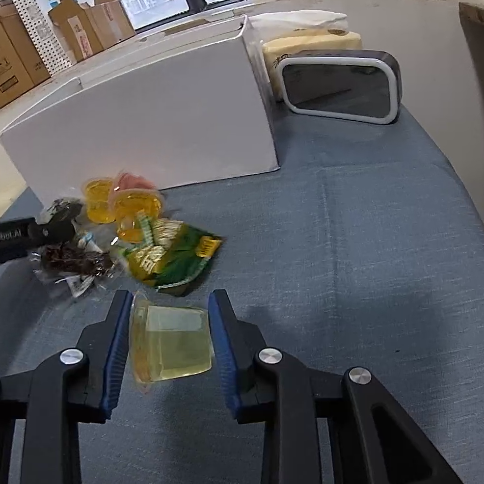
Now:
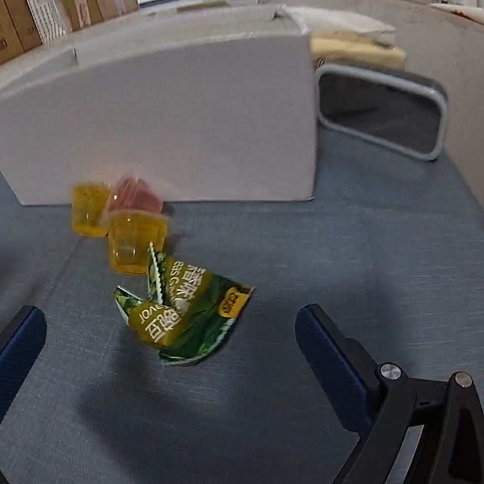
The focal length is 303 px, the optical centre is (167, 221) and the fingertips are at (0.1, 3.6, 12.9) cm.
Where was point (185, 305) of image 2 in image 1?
[168, 242]
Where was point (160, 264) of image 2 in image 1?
[150, 223]
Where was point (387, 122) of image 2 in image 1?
[354, 100]
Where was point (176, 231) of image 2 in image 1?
[171, 208]
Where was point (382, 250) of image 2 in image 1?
[338, 197]
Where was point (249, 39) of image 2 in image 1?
[206, 48]
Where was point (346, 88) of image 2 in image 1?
[310, 77]
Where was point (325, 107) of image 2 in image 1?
[294, 96]
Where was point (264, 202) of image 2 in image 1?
[238, 178]
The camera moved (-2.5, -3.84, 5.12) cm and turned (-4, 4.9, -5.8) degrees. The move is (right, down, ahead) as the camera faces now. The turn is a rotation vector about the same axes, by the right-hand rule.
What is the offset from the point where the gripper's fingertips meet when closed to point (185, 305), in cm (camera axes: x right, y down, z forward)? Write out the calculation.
In image 1: (168, 242)
Lens distortion: small
With the camera's turn undone = (168, 242) rotated by (4, -4.9, 5.8) degrees = (141, 220)
Parallax in y = 220 - 305 = -85 px
Pixels from centre = 220 - 221 = -1 px
Depth = (focal length * move down - pixels from centre * move ahead) / parallax = (303 * (-3.84) - (-1) * 5.12) / (-85) = (-1163.52 - (-5.12)) / (-85) = -1158.4 / (-85) = 13.6 cm
Right of the camera = (x - centre x) * depth / focal length = (185 - 167) * 13.6 / 303 = 0.8 cm
Down from the camera = (y - centre y) * depth / focal length = (305 - 221) * 13.6 / 303 = 3.8 cm
From the fingertips = (right, down, depth) - fingertips = (0.8, 3.8, 13.6) - (0.1, 3.6, 12.9) = (0.7, 0.2, 0.7) cm
Would closing now pinch that exact spot? maybe
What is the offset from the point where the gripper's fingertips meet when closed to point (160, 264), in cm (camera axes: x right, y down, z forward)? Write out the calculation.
In image 1: (150, 223)
Lens distortion: small
With the camera's turn undone = (150, 223) rotated by (4, -4.9, 5.8) degrees = (125, 199)
Parallax in y = 199 - 264 = -65 px
Pixels from centre = 199 - 221 = -22 px
Depth = (focal length * move down - pixels from centre * move ahead) / parallax = (303 * (-3.84) - (-22) * 5.12) / (-65) = (-1163.52 - (-112.64)) / (-65) = -1050.88 / (-65) = 16.2 cm
Right of the camera = (x - centre x) * depth / focal length = (160 - 167) * 16.2 / 303 = -0.4 cm
Down from the camera = (y - centre y) * depth / focal length = (264 - 221) * 16.2 / 303 = 2.3 cm
From the fingertips = (right, down, depth) - fingertips = (-0.4, 2.3, 16.2) - (0.1, 3.6, 12.9) = (-0.5, -1.3, 3.3) cm
Would closing now pinch that exact spot? no
